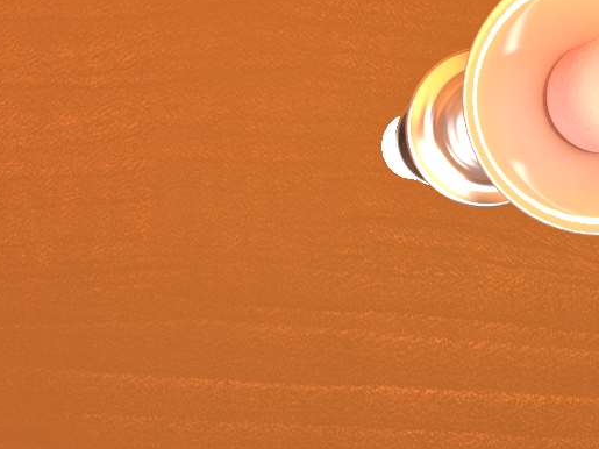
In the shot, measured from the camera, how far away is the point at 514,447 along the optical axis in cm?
28

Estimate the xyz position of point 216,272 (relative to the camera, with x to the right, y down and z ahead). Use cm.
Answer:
(-2, 1, 28)

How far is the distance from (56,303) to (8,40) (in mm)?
73

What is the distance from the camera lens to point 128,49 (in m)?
0.28

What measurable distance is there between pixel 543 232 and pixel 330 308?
6cm

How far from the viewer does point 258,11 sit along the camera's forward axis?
280mm

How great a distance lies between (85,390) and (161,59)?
0.09m

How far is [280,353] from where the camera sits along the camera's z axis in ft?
0.93

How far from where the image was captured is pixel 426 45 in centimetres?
28

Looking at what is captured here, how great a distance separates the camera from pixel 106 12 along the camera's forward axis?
0.28 metres

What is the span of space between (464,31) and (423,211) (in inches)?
2.0

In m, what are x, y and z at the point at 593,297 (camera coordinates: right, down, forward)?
(0.08, 0.02, 0.28)

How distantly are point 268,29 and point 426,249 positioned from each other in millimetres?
74

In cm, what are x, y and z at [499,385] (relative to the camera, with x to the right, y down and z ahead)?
(5, 4, 28)

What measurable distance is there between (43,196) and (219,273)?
0.17ft

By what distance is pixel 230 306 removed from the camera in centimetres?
29

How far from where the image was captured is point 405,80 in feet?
0.91

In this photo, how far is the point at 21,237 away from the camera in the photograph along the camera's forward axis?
0.94 ft
